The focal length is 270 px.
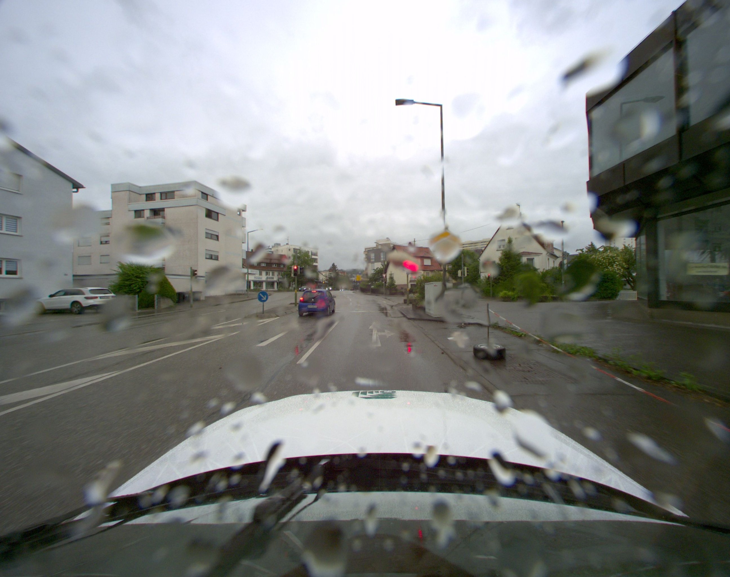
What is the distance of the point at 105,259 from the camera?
40.4 m

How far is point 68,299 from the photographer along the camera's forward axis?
660 inches

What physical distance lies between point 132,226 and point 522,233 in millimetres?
52137

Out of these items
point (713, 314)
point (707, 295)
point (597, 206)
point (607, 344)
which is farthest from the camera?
point (597, 206)

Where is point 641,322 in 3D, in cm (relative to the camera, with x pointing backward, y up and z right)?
(-770, -98, 764)

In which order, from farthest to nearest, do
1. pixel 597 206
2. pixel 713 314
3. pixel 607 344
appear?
pixel 597 206 → pixel 713 314 → pixel 607 344

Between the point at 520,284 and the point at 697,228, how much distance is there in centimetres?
1431

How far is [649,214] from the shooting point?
26.7 ft

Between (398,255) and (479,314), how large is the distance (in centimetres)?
3950

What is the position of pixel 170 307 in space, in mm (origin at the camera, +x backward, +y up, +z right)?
(-20862, -1548, -15265)

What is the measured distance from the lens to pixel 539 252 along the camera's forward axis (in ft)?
112

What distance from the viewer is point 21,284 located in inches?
672

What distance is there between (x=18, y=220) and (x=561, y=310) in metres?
31.0

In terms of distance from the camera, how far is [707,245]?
6783 mm

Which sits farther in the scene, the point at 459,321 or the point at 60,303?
the point at 60,303

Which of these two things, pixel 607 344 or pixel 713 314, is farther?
pixel 713 314

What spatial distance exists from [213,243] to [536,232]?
43122 millimetres

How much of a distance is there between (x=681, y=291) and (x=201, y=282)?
108ft

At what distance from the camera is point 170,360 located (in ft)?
19.0

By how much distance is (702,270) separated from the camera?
6.89m

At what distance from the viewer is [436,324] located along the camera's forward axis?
401 inches

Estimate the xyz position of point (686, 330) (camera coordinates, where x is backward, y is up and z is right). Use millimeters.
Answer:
(-6338, -1000, 7350)

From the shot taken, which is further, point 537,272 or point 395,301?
point 537,272
